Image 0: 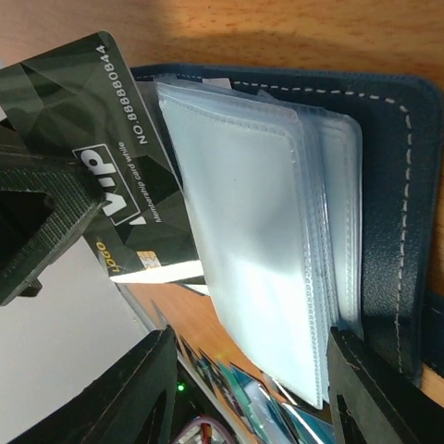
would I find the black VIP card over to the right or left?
left
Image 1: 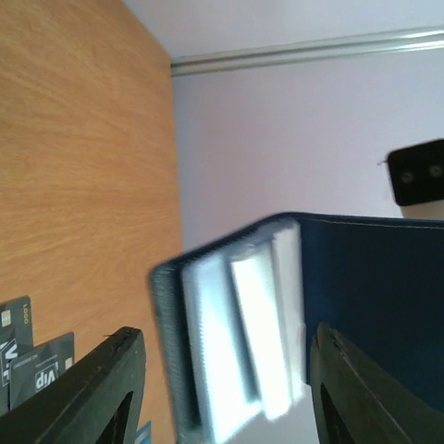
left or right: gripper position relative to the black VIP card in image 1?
right
